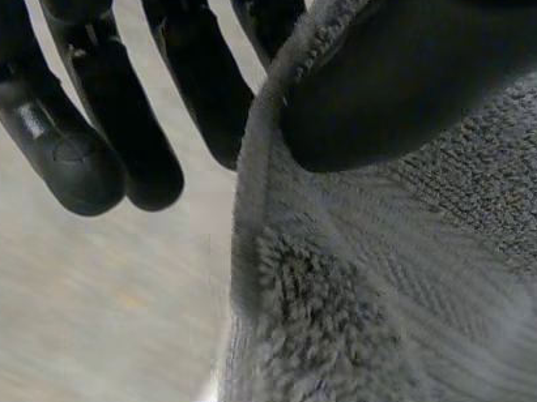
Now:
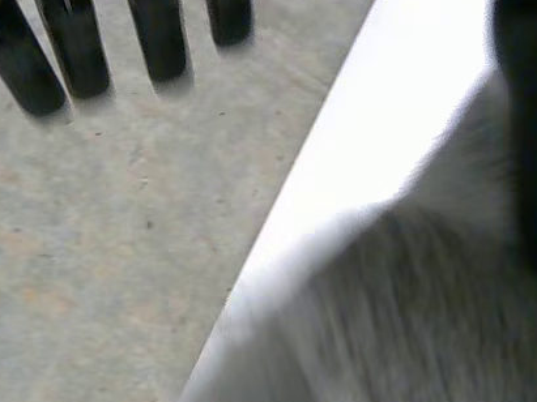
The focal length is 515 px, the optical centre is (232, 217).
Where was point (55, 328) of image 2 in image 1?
[134, 319]
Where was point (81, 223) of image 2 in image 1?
[158, 245]
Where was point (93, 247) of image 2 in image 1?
[165, 263]
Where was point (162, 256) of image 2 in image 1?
[213, 272]
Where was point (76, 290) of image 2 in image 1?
[151, 293]
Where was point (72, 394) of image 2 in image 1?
[142, 367]
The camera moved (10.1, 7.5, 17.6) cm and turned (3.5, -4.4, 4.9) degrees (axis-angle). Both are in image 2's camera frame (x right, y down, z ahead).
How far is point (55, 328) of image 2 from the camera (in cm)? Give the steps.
In image 1: (134, 319)
Lens distortion: small
Without the rotation = (134, 319) rotated by (-3.5, 4.4, -4.9) degrees = (184, 357)
Disparity in x = 184 - 55 = 129 px
Pixels from centre = 184 - 232 = -48 px
Depth = (focal length · move right - pixels from centre · move ahead) / disparity = (515 · 10.1 - (-48) · 17.6) / 129 = (5201.5 - (-844.8)) / 129 = 6046.3 / 129 = 46.9 cm
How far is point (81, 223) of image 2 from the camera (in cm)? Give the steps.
In image 1: (158, 245)
Lens distortion: small
Without the rotation = (158, 245) rotated by (-3.5, 4.4, -4.9) degrees = (202, 281)
Disparity in x = 202 - 81 = 121 px
Pixels from centre = 202 - 232 = -30 px
Depth = (focal length · move right - pixels from centre · move ahead) / disparity = (515 · 10.1 - (-30) · 17.6) / 121 = (5201.5 - (-528)) / 121 = 5729.5 / 121 = 47.4 cm
